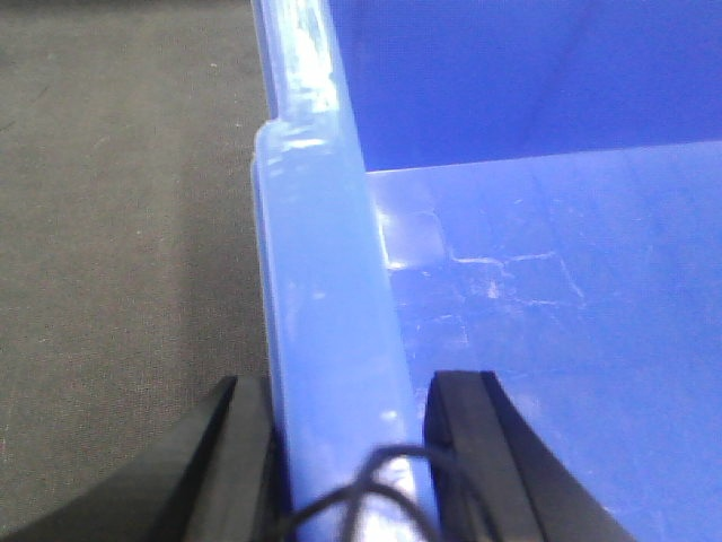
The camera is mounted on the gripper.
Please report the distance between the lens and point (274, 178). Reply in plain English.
Point (274, 178) sits 11.9 cm from the camera.
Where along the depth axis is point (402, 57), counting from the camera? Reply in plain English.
Along the camera's viewing axis, point (402, 57) is 24.7 cm out.
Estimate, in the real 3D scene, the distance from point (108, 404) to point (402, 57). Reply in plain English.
Straight-line distance, point (108, 404) to point (402, 57): 34.8 cm.
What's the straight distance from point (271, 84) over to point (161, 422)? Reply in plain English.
The vector from point (271, 84) to point (161, 422) has a length of 35.4 cm.
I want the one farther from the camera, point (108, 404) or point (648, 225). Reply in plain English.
Of the pair point (108, 404) and point (648, 225), the one farther out is point (108, 404).
